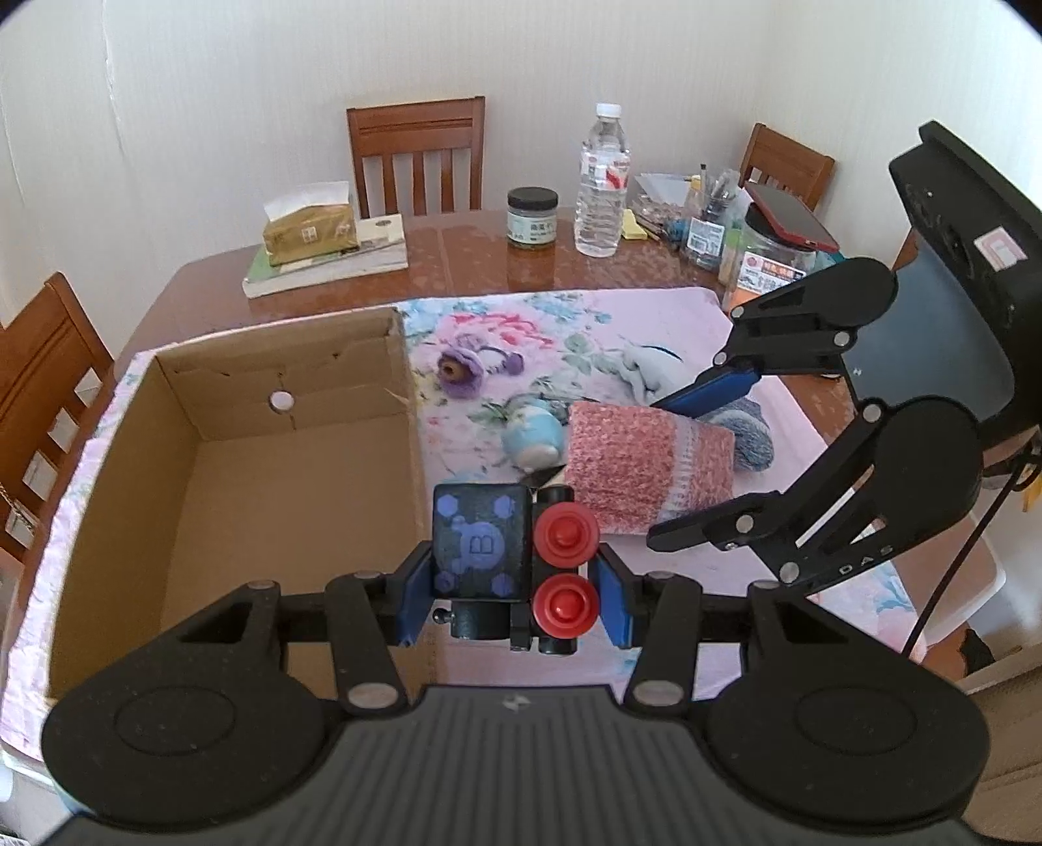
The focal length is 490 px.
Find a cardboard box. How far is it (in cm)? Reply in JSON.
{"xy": [215, 492], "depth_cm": 35.0}
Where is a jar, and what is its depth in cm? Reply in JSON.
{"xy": [529, 207], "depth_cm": 60.7}
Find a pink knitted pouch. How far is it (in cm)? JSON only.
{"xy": [642, 465], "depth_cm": 20.6}
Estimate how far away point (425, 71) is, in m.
1.046
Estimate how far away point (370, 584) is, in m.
0.108
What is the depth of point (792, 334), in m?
0.194
